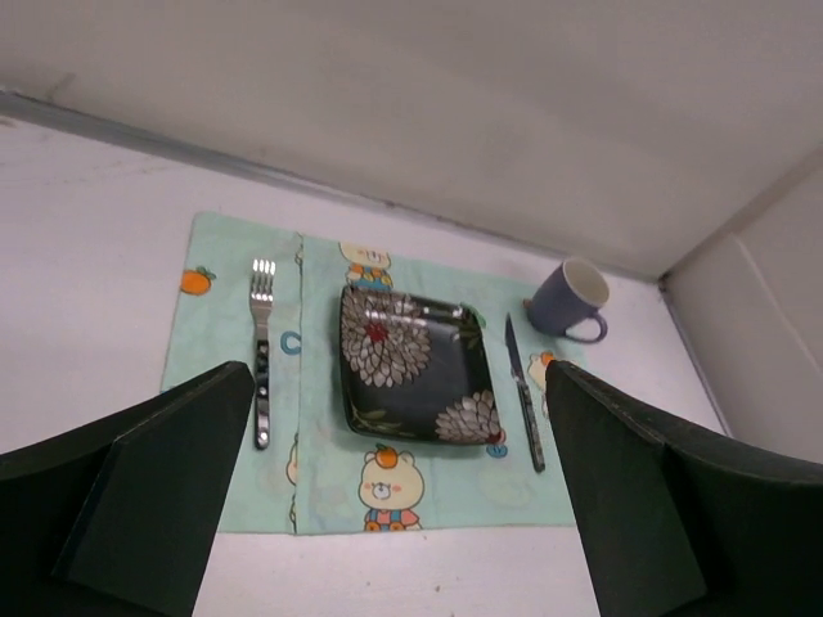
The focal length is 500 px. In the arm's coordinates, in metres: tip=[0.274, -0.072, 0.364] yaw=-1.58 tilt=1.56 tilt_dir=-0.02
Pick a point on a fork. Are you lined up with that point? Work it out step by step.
Fork: at (261, 298)
Where the gripper would land, going straight down: (218, 586)
Gap right in the image ≈ -0.019 m (measured parallel to the ground, though from here the point appears right of the landing spot)
Gap up in the image ≈ 0.287 m
Image right, in the arm's axes = (cos(yaw), sin(yaw)) = (cos(-1.58), sin(-1.58)) = (-0.009, -1.000)
Image up, in the arm's axes = (-sin(yaw), cos(yaw)) = (1.000, -0.009)
Move = gap right × image right + gap up × image up = -0.019 × (-0.009, -1.000) + 0.287 × (1.000, -0.009) = (0.287, 0.016) m
Goal = tip + move = (0.274, -0.072) + (0.287, 0.016) = (0.561, -0.056) m
Distance to move = √(0.287² + 0.016²) = 0.287 m
Lined up (within 0.02 m)? 0.287 ≥ 0.02, so no
